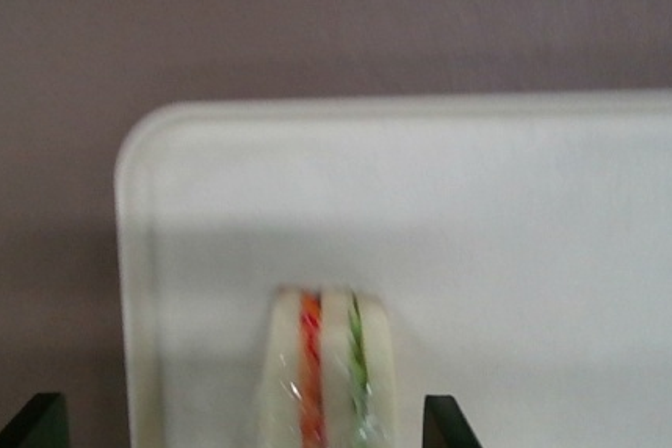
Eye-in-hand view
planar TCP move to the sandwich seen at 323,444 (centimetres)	2 to the right, 4 down
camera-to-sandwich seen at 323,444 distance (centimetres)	22
